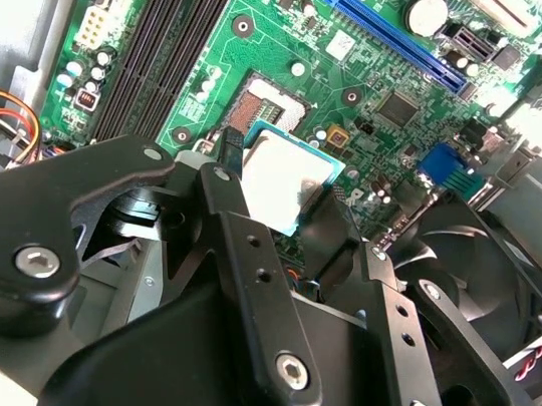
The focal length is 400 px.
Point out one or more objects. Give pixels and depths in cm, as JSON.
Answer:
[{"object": "cpu", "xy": [282, 176], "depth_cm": 14.7}, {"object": "green board", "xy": [267, 54], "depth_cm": 22.2}]

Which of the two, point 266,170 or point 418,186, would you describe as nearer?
point 266,170

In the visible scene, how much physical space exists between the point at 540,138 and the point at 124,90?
0.761ft

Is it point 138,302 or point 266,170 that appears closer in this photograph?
point 266,170

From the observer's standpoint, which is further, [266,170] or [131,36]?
[131,36]

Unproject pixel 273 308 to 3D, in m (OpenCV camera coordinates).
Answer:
(0.000, 0.019, 0.073)

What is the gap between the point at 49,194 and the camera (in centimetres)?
7.4

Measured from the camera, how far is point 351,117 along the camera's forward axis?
245mm

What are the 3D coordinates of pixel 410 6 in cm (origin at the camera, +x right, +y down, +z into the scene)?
(7.2, -10.3, 20.8)

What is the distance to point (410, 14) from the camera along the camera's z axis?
0.21 metres

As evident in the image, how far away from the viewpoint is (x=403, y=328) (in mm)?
90

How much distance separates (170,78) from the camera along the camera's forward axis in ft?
0.72

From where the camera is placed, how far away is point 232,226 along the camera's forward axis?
0.291ft

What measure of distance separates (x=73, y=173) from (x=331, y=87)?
181 millimetres

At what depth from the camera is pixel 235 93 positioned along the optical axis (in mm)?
234

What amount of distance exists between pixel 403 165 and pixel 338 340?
201mm

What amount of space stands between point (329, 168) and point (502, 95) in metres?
0.16

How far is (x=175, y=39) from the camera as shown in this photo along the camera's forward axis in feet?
0.69
